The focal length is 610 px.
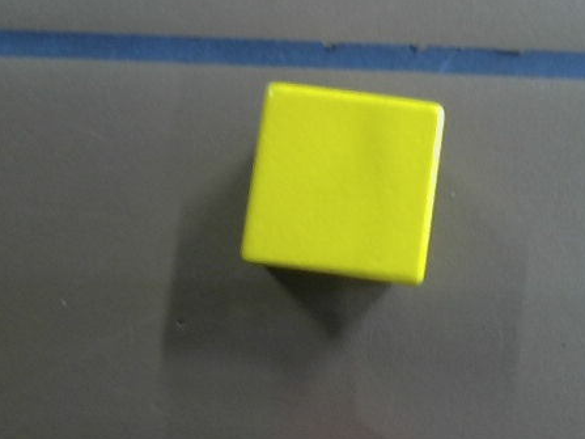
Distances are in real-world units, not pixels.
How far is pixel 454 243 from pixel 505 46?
71 mm

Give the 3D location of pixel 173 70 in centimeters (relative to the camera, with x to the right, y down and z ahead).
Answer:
(-4.2, -5.3, 21.8)

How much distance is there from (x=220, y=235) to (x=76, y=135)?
6.2 centimetres

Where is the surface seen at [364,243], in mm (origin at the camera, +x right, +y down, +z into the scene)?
(19, 6, 160)

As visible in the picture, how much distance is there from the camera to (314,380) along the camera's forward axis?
0.678 ft

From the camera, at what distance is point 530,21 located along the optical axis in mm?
214

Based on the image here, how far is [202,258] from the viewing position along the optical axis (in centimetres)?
21.2

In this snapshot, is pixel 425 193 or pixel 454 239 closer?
pixel 425 193

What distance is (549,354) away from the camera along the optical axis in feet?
0.670

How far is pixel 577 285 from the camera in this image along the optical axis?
8.10 inches

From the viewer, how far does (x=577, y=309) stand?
205 mm

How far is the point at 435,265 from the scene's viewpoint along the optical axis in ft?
0.684

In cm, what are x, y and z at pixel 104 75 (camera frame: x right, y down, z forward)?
(-6.6, -5.1, 21.9)

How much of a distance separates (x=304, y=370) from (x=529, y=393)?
0.253 feet

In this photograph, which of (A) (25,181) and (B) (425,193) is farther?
(A) (25,181)

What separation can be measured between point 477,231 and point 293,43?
0.092 m

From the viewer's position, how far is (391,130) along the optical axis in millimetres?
163

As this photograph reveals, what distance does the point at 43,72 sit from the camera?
0.220 metres

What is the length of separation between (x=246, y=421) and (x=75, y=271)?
3.10 inches

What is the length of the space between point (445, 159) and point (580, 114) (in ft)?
0.162
